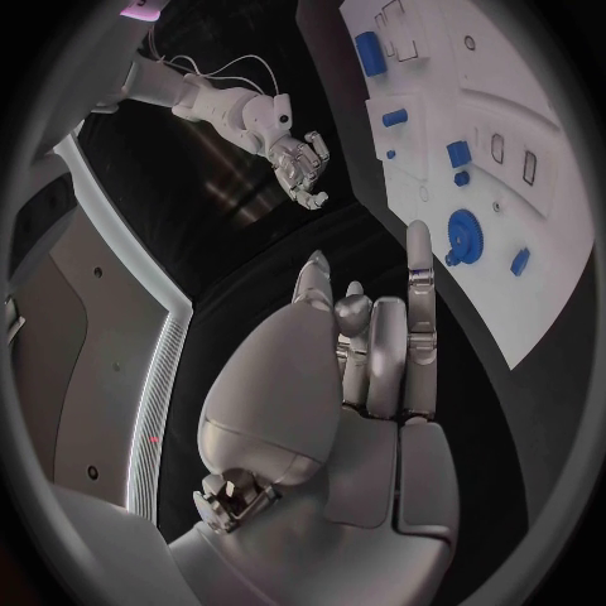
* **measured depth of point (402, 136) (cm):** 20
* **lens-to-point (362, 152) distance (cm):** 40
* **closer to viewer point (384, 143) vs point (352, 140):** point (384, 143)
* **camera proximity point (351, 116) vs point (354, 145):** point (351, 116)
* **point (356, 163) depth from viewpoint (cm):** 47
